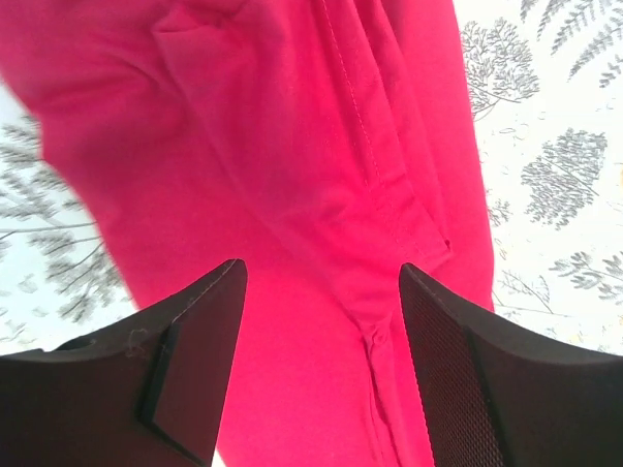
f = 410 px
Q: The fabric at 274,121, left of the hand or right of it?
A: left
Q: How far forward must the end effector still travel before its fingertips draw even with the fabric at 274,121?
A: 2.8 in
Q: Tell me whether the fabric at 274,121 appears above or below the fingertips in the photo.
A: above
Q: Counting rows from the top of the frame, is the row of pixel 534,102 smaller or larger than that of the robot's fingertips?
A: smaller
